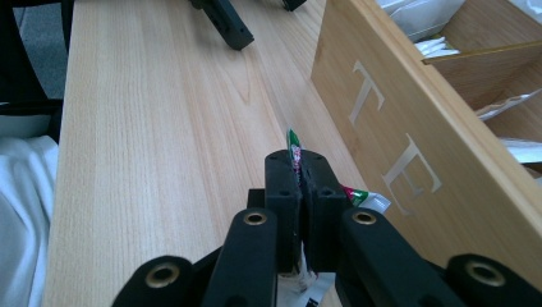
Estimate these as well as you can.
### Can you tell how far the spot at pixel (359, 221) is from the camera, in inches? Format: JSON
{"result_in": 3}

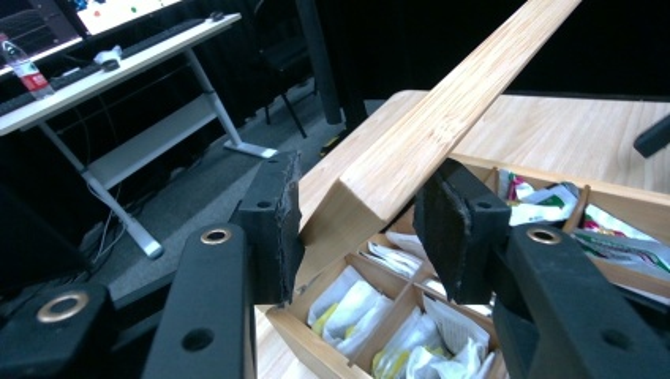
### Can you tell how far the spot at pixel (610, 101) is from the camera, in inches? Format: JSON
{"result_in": 18}

